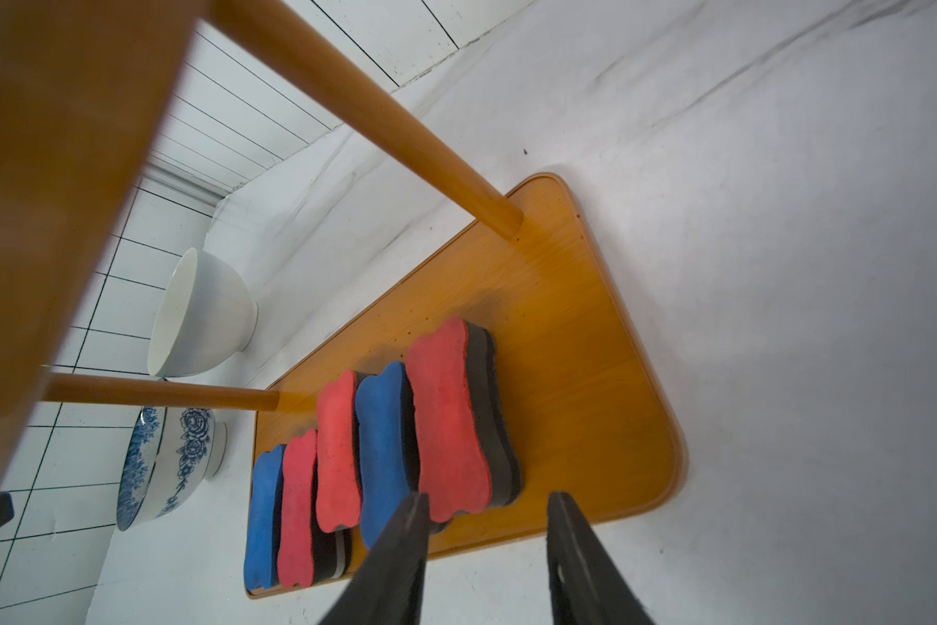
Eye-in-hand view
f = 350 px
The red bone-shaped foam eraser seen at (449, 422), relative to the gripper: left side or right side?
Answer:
left
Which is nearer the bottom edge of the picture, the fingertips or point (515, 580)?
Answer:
point (515, 580)
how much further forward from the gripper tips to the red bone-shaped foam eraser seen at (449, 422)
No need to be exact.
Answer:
approx. 4 centimeters
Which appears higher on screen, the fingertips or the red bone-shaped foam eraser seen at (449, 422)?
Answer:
the red bone-shaped foam eraser seen at (449, 422)
